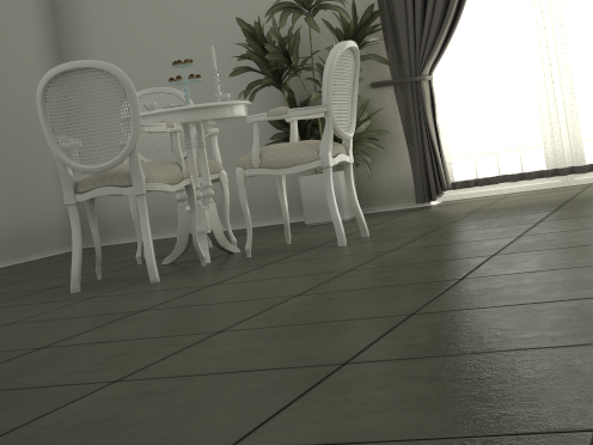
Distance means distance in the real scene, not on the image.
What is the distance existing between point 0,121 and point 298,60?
2.39 m

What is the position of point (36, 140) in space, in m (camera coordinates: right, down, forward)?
(-2.06, -0.66, 8.49)

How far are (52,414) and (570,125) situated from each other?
568 centimetres

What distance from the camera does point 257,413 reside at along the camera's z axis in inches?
80.9

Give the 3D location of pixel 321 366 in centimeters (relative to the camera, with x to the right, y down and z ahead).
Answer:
(6, 32, 241)

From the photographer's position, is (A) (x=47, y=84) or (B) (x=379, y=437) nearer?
(B) (x=379, y=437)

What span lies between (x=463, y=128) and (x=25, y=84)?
3479 millimetres

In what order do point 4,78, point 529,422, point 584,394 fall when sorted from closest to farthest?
1. point 529,422
2. point 584,394
3. point 4,78

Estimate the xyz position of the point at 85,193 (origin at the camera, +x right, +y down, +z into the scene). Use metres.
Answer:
(-0.99, -0.14, 5.04)

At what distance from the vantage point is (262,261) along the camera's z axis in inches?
207

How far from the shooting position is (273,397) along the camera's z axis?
7.11 ft

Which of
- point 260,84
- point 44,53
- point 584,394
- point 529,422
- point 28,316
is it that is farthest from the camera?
point 44,53

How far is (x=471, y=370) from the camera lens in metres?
2.14

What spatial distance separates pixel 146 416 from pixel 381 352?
1.90 ft

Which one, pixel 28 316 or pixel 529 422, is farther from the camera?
pixel 28 316

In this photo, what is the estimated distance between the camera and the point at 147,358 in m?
2.88

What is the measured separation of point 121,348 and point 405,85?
484 cm

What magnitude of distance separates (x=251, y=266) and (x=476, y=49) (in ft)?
10.7

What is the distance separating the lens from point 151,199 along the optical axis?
872 cm

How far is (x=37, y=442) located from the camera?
2105mm

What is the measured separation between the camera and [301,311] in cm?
332

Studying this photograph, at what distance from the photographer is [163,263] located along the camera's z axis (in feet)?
19.6

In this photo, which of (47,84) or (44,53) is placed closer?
(47,84)
